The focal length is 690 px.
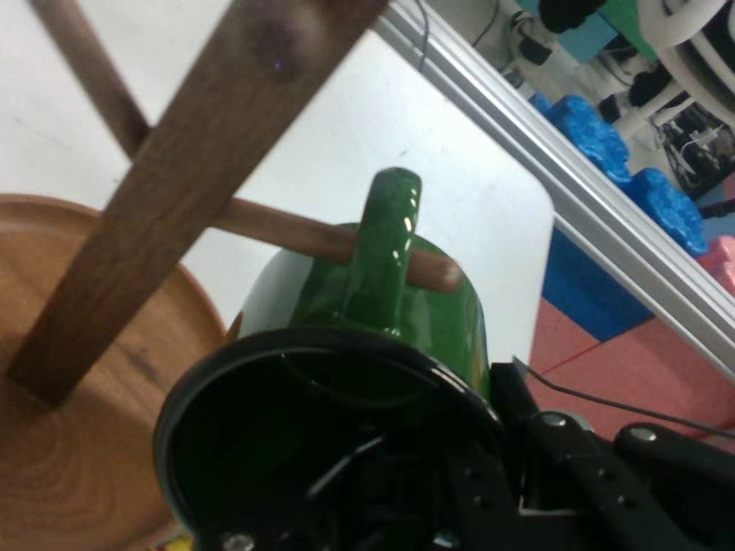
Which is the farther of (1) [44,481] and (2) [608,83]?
(2) [608,83]

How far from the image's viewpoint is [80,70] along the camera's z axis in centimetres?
16.6

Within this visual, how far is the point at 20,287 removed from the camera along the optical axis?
0.285 meters

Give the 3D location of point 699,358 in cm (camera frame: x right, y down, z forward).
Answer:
(46.8, 11.9, 98.9)

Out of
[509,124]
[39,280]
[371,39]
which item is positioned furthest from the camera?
[509,124]

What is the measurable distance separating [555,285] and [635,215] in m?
0.156

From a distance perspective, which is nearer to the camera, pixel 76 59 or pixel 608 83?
pixel 76 59

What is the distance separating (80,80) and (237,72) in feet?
0.157

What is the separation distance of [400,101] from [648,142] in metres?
2.054

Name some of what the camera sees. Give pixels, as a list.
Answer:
- mug (447, 332)

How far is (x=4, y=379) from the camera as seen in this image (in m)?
0.263

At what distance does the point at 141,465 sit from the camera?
277 mm

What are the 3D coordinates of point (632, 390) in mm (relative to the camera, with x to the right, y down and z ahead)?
(404, 178, 1070)

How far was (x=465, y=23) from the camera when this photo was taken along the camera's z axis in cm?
228.7

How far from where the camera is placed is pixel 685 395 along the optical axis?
3.462 feet

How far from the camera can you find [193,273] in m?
0.347

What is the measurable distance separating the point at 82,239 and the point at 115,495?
11.4 centimetres

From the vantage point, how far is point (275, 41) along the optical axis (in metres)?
0.137
